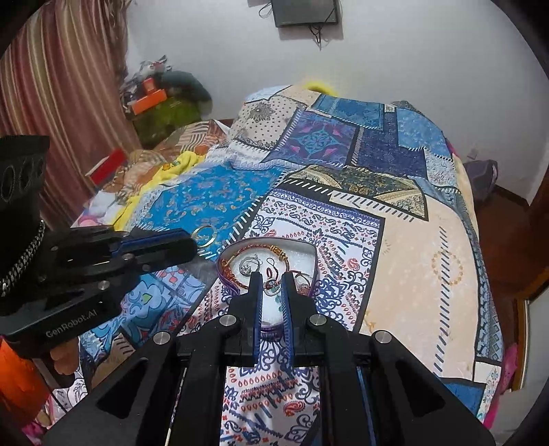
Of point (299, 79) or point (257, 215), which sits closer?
point (257, 215)

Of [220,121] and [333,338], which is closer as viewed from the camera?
[333,338]

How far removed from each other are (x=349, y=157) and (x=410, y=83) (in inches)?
42.24

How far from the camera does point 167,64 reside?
1.357 m

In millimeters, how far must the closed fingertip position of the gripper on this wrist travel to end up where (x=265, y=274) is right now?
76

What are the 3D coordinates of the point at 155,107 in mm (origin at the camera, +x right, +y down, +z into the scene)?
(-831, -886, 1231)

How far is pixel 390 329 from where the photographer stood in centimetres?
16.6

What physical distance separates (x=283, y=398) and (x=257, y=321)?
0.117 meters

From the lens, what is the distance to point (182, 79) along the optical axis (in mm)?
1249

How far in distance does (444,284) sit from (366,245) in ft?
0.389

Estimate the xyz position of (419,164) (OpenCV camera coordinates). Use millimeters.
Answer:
(408, -167, 443)

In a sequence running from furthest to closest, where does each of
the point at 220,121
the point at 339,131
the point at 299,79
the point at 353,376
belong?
the point at 299,79, the point at 220,121, the point at 339,131, the point at 353,376

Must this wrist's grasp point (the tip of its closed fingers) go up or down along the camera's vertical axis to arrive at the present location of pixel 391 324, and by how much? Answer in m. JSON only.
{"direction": "down", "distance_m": 0.061}

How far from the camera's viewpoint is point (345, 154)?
46.8cm

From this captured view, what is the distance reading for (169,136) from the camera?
3.814ft

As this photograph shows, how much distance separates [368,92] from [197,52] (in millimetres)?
1348

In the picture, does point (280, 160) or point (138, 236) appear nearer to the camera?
point (138, 236)

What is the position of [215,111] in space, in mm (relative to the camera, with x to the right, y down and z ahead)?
(-451, -1008, 1622)

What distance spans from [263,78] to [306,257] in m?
1.522

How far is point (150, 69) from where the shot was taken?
3.769 feet

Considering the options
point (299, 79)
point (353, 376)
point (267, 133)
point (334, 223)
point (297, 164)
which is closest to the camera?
point (353, 376)

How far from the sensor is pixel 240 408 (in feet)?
0.419

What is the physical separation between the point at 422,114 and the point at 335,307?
747 mm

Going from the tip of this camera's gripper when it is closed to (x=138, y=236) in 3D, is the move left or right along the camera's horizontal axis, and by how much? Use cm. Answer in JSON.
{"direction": "left", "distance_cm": 9.2}

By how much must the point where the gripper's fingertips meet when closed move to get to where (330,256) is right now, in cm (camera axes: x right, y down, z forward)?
(7.2, -0.2, 10.9)

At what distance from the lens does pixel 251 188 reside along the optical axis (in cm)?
36.1

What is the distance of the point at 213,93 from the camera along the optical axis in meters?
1.486
